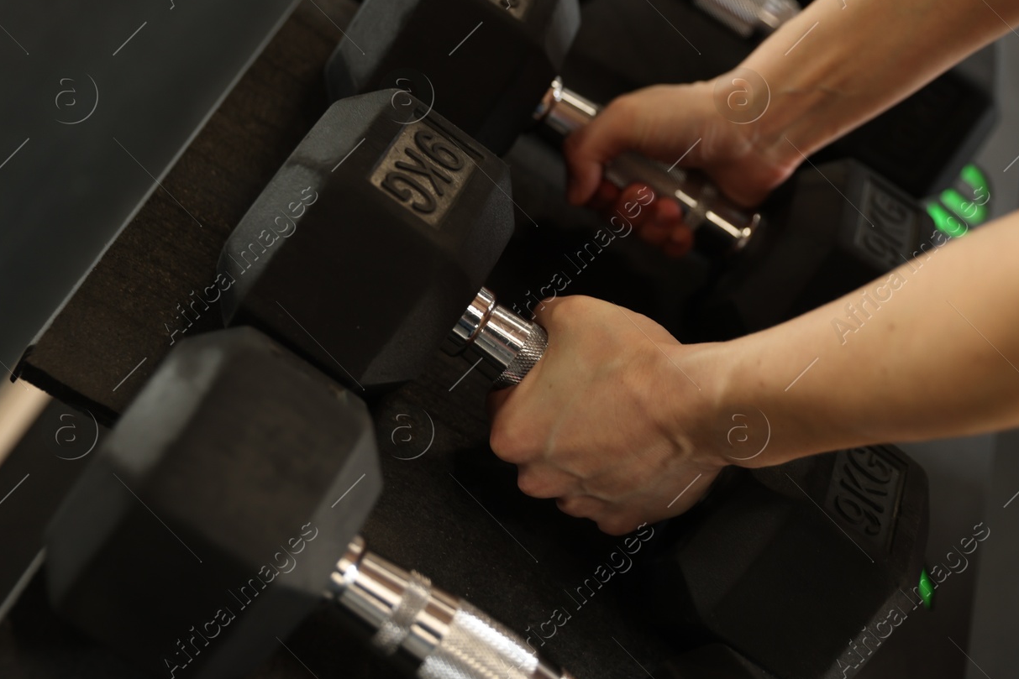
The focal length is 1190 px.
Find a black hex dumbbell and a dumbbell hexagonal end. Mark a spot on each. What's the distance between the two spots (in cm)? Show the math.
Black hex dumbbell: pixel (412, 300), depth ~ 42.5 cm
Dumbbell hexagonal end: pixel (215, 508), depth ~ 35.8 cm
Gap in the image plane ~ 7.9 cm
Depth gap = 42.5 - 35.8 = 6.7 cm
Straight-line distance = sqrt(gap in the image plane**2 + depth gap**2) = sqrt(7.9**2 + 6.7**2) = 10.4 cm
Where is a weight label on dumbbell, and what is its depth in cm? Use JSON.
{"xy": [866, 497], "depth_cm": 48.5}
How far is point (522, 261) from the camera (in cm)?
53.3
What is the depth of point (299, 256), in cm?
41.6
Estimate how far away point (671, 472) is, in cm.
45.2
